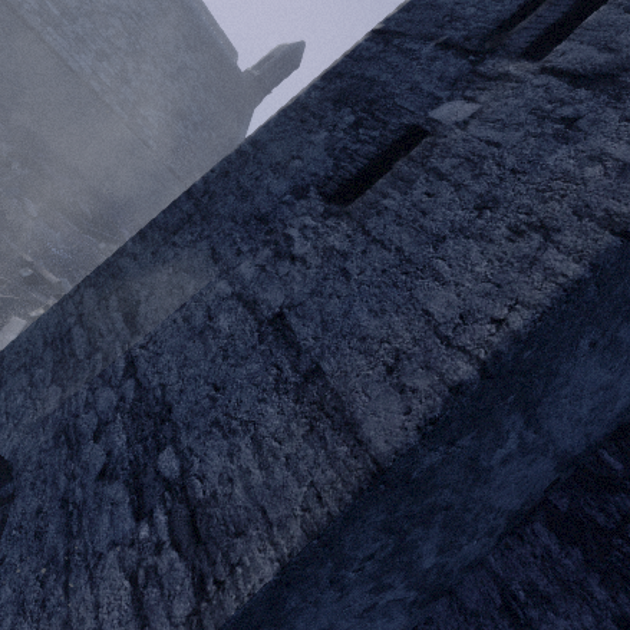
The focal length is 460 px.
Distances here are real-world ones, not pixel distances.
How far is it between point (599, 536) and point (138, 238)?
4.60m

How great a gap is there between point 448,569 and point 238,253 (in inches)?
110

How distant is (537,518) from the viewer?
3826mm

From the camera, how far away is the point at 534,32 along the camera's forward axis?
10.1 ft

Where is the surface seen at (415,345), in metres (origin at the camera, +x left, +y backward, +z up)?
(-0.52, -2.34, -0.14)

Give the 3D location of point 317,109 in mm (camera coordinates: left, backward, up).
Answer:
(-30, -4006, 1870)

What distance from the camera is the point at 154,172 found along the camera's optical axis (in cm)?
2063

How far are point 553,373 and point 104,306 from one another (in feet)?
11.5

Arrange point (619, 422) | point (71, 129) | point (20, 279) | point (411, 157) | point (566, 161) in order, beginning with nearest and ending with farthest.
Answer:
point (566, 161) < point (411, 157) < point (619, 422) < point (20, 279) < point (71, 129)

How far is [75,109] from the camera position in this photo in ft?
58.6

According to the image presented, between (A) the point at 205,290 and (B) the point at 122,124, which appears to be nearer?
(A) the point at 205,290

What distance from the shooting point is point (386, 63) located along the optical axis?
3.84 m

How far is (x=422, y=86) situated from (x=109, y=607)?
12.6 feet

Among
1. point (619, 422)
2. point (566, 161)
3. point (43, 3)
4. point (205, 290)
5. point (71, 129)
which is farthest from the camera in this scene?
point (71, 129)

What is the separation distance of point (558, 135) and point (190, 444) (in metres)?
2.79

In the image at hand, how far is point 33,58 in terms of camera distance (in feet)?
53.6

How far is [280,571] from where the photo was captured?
2146 millimetres

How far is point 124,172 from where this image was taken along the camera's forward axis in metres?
20.1

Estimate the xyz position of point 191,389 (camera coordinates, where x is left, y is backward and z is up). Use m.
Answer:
(0.77, -2.99, -0.45)

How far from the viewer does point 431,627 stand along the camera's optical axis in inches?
152

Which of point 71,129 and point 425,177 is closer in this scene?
point 425,177

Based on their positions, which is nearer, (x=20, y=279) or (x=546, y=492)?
(x=546, y=492)

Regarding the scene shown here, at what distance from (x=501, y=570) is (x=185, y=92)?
23.4 metres
